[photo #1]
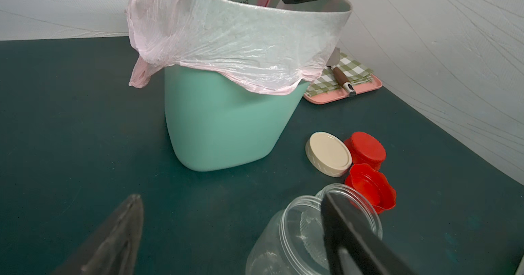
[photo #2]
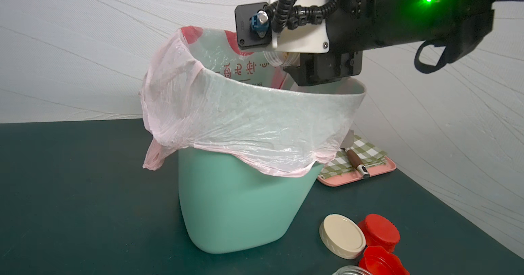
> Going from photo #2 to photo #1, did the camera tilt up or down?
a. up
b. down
b. down
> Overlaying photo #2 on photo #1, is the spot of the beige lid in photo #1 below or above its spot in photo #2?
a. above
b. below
a. above
